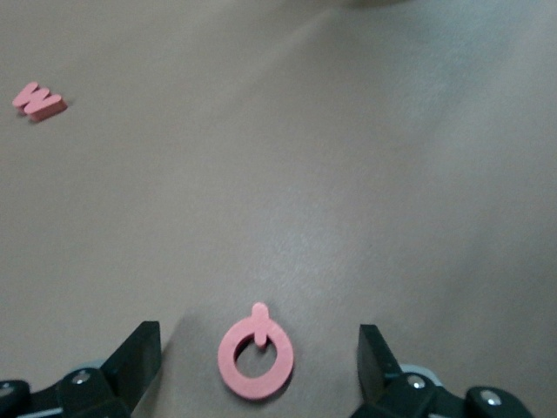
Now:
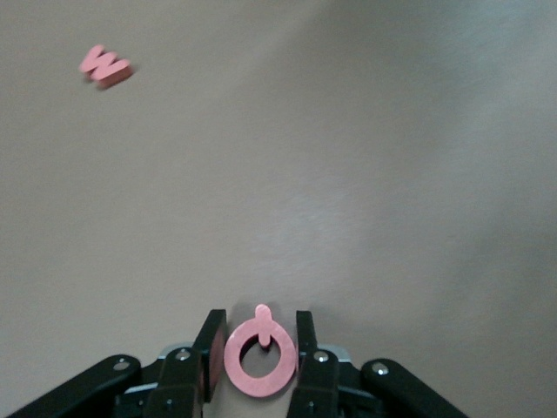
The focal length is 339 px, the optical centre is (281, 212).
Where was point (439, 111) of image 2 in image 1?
[361, 130]
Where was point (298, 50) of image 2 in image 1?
[230, 80]
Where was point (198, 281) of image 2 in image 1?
[113, 307]
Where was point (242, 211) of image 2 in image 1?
[164, 232]
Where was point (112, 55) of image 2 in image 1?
[46, 90]
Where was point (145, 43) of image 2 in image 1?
[83, 80]
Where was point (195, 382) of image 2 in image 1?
on the gripper
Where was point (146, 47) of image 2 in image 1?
[83, 83]
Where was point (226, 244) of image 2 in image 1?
[145, 266]
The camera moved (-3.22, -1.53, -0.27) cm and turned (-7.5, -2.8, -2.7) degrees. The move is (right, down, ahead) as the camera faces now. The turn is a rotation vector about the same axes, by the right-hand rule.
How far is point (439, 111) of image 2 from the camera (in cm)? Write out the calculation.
Match in image 1: (361, 130)
Lens distortion: small
With the camera's turn undone = (361, 130) rotated by (7.5, 2.8, 2.7) degrees = (388, 84)
Parallax in x = 388 - 439 = -51 px
Pixels from centre = 388 - 281 = 107 px
Depth = (focal length * move right - pixels from centre * move ahead) / parallax = (339 * (-3.22) - 107 * (-0.27)) / (-51) = (-1091.58 - (-28.89)) / (-51) = -1062.69 / (-51) = 20.8 cm
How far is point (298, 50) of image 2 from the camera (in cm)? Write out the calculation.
Match in image 1: (230, 80)
Lens distortion: small
With the camera's turn undone = (230, 80) rotated by (7.5, 2.8, 2.7) degrees = (252, 25)
Parallax in x = 252 - 298 = -46 px
Pixels from centre = 252 - 281 = -29 px
Depth = (focal length * move right - pixels from centre * move ahead) / parallax = (339 * (-3.22) - (-29) * (-0.27)) / (-46) = (-1091.58 - 7.83) / (-46) = -1099.41 / (-46) = 23.9 cm
